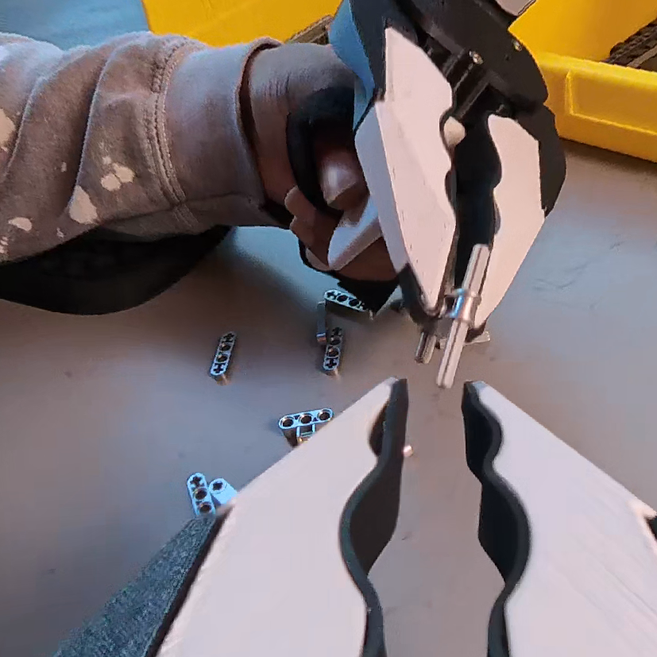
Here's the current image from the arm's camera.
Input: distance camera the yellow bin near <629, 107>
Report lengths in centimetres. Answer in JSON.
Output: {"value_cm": 35}
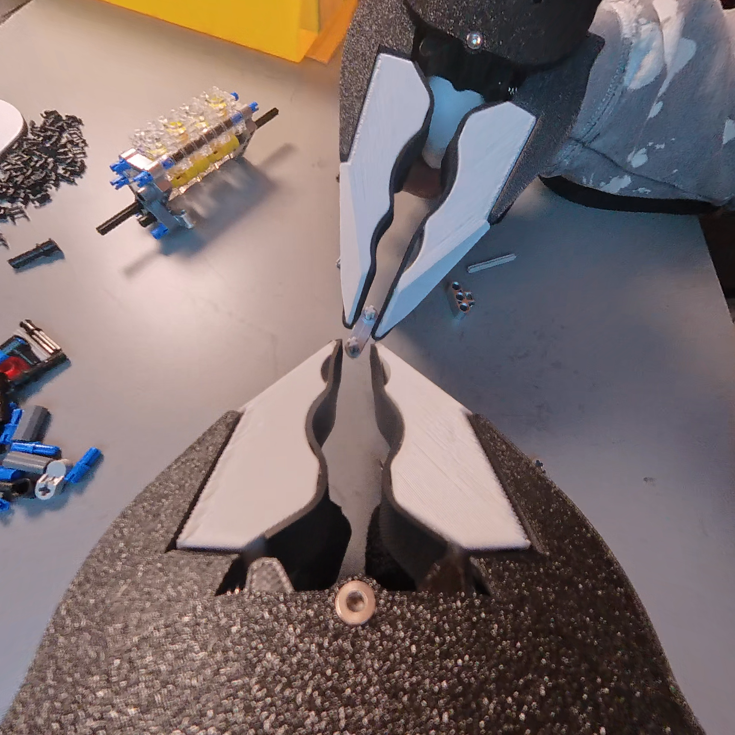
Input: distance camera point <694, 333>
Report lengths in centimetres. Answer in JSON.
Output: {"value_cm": 25}
